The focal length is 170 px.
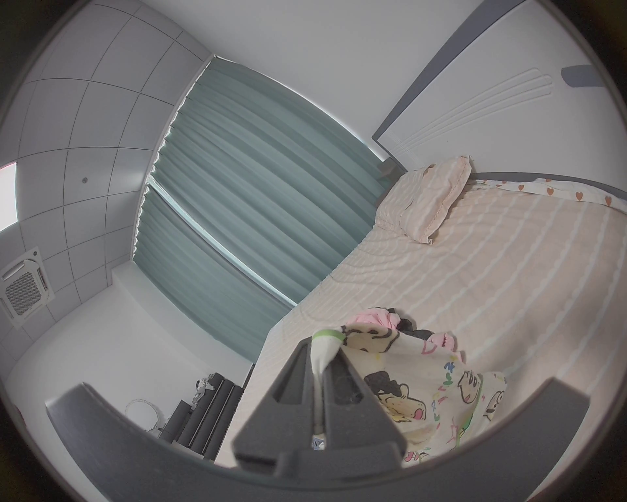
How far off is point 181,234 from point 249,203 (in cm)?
106.5

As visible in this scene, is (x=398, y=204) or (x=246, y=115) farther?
(x=246, y=115)

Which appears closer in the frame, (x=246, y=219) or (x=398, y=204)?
(x=398, y=204)

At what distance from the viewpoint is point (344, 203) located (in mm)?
1540

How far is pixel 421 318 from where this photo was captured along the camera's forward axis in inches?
16.00

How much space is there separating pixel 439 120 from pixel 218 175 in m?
1.83

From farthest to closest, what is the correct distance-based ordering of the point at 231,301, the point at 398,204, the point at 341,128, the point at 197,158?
the point at 231,301 → the point at 197,158 → the point at 341,128 → the point at 398,204

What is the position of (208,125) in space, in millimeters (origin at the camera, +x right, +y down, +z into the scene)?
(-1099, -1312, 1332)

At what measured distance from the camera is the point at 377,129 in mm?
872

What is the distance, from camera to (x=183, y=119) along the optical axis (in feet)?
4.28

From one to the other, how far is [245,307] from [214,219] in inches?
45.84

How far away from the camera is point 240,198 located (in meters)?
1.59

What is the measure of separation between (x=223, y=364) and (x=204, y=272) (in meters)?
1.52

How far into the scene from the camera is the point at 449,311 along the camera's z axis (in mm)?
343

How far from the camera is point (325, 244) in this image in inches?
66.18

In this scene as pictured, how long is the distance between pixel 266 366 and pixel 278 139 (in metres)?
1.90

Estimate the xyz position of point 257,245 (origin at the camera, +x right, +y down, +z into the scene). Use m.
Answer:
(-0.587, -0.059, 1.746)

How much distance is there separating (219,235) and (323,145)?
1.42 metres

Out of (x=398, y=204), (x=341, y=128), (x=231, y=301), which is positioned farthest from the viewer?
(x=231, y=301)

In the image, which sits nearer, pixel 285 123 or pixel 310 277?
pixel 285 123

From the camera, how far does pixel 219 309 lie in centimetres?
212.9

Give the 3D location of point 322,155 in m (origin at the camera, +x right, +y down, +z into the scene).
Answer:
(0.083, -0.866, 1.406)

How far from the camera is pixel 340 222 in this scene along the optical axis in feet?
5.25
